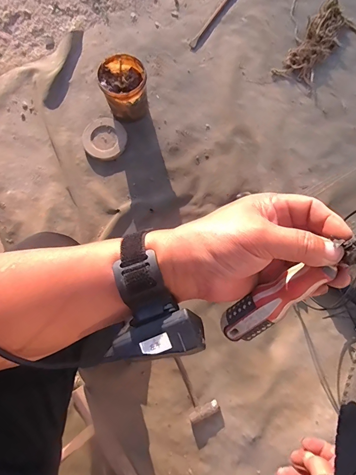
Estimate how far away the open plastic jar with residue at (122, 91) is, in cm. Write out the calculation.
Opposite edges: (122, 53), (122, 120)
Actual span ≈ 18.3 cm
Span in the image = 120 − 53 = 67 px
Focal length ≈ 310 px
Depth = focal length × actual span ÷ span in the image = 310 × 18.3 ÷ 67 = 84.7 cm
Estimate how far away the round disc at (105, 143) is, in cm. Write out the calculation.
Opposite edges: (82, 139), (127, 139)
Actual span ≈ 12.8 cm
Span in the image = 127 − 82 = 45 px
Depth = focal length × actual span ÷ span in the image = 310 × 12.8 ÷ 45 = 88.2 cm
